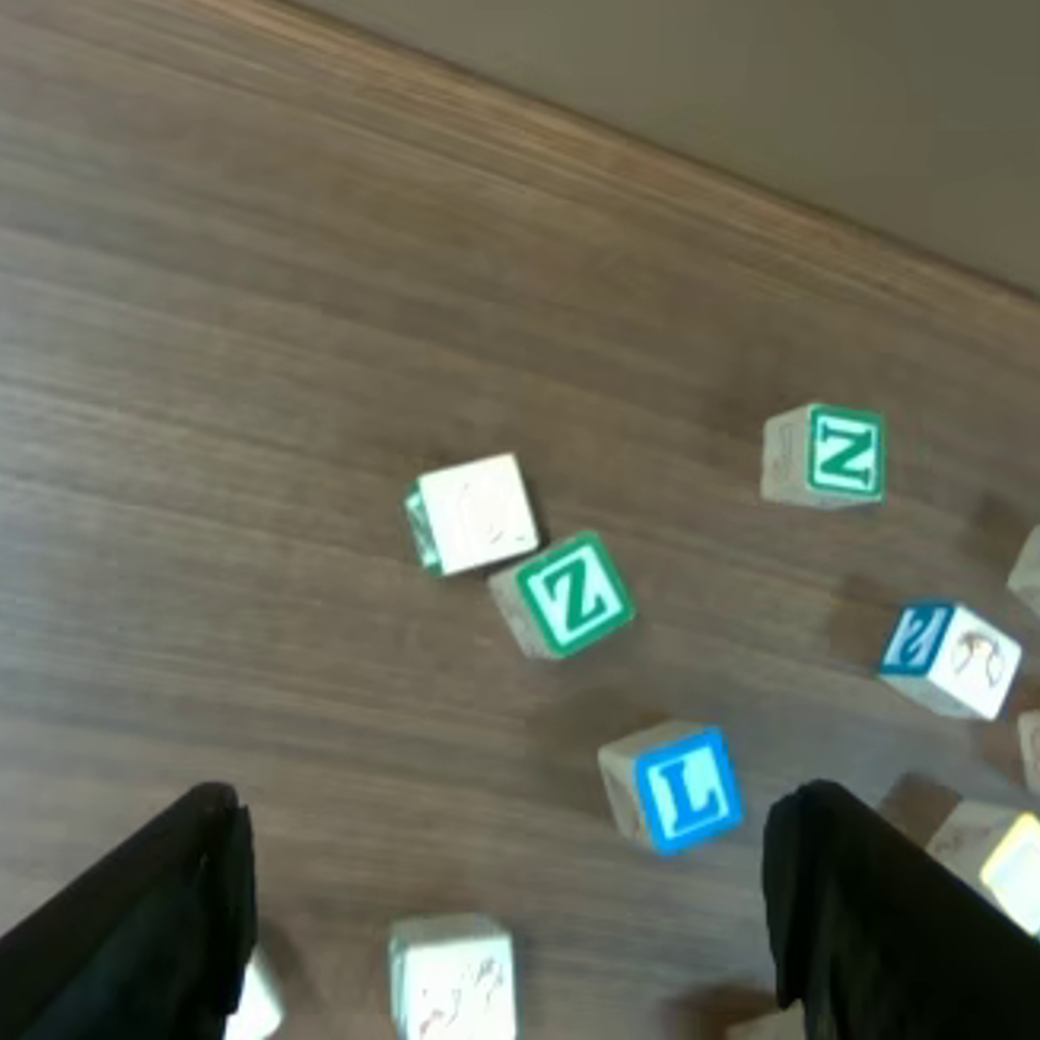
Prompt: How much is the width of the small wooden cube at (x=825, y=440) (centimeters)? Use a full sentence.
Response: The span of the small wooden cube at (x=825, y=440) from edge to edge is 4.0 cm.

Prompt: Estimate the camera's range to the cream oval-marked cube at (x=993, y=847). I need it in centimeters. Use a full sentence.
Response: Relative to the camera, the cream oval-marked cube at (x=993, y=847) sits at a depth of 34.2 cm.

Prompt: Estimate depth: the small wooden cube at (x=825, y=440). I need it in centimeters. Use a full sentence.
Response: From where the picture was taken, the small wooden cube at (x=825, y=440) is about 34.7 cm away.

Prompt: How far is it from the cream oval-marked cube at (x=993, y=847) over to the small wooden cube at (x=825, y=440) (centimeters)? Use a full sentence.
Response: The vector from the cream oval-marked cube at (x=993, y=847) to the small wooden cube at (x=825, y=440) has a length of 14.7 cm.

